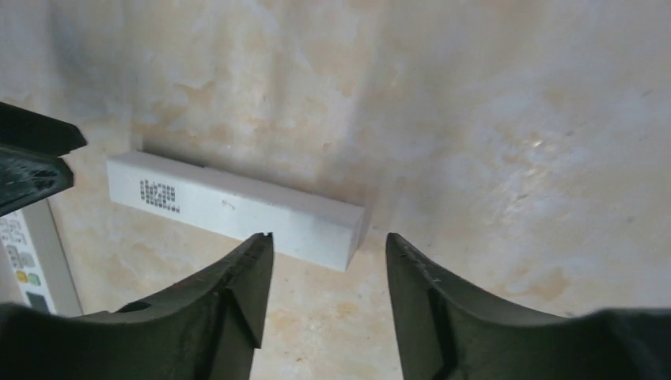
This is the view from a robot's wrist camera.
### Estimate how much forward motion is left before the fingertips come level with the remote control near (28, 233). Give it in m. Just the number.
0.060

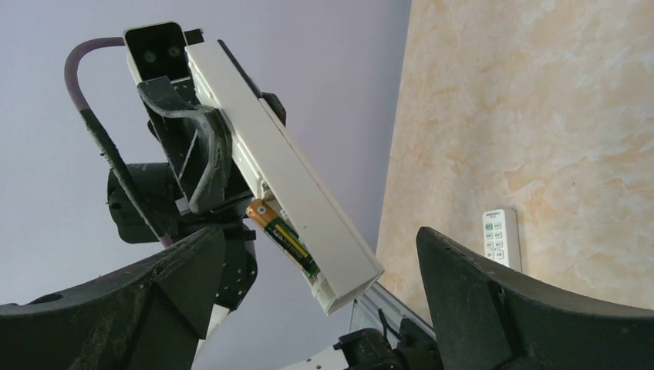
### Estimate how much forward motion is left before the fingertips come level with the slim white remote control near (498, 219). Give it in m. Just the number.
0.145

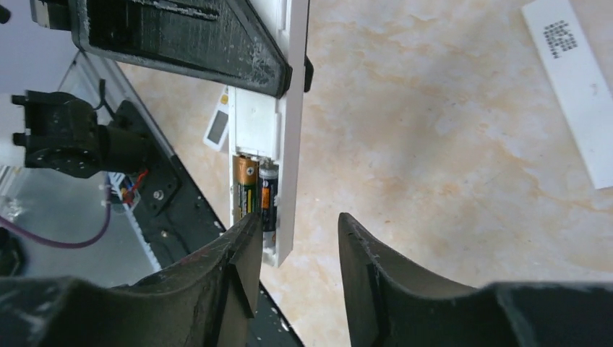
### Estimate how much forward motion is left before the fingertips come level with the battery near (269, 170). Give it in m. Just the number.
0.014

